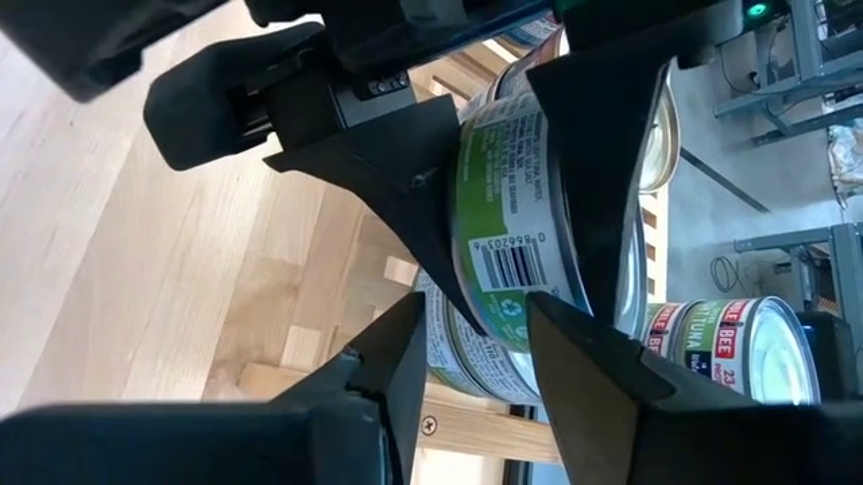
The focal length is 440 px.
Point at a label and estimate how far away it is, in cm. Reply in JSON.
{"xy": [510, 262], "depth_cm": 11.7}
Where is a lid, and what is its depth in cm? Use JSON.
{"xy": [784, 381], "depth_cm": 21.1}
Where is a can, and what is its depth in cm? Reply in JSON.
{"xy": [742, 345], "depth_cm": 19.3}
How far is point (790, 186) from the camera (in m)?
3.227
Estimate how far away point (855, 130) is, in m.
3.388
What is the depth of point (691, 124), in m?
2.518
